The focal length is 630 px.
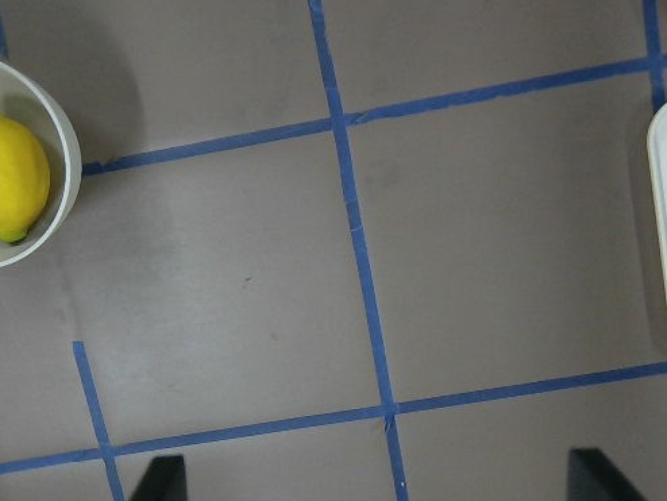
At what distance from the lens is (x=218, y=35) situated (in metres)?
0.468

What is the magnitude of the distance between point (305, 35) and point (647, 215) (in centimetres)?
29.4

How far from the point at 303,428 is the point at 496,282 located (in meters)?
0.201

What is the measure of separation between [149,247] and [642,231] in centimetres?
38.7

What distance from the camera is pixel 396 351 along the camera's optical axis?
0.514 meters

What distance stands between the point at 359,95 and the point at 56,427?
0.380 m

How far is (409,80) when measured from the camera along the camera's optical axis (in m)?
0.469

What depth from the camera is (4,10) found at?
1.548ft

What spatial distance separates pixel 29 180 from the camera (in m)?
0.448

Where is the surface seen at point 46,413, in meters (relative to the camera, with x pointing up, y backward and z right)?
(-0.140, -0.538, -0.246)

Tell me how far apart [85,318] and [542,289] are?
0.371 meters

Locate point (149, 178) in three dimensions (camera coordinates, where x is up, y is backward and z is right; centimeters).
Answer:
(5.6, -49.3, -14.5)

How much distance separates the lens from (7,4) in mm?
471

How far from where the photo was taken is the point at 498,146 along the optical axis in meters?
0.477

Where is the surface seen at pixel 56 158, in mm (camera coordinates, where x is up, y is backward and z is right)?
(72, -491, -218)

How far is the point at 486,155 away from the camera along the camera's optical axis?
1.570ft

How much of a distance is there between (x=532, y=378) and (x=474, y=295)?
0.281 feet

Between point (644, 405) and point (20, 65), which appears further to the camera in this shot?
point (644, 405)

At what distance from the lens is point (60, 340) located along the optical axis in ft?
1.719

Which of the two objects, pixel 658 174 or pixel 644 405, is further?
pixel 644 405
